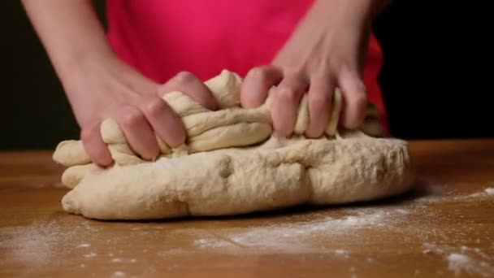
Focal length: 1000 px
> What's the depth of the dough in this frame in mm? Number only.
828
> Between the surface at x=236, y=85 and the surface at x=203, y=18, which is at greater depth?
surface at x=203, y=18
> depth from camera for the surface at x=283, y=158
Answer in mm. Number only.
839
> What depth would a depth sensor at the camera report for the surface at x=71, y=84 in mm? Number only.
911
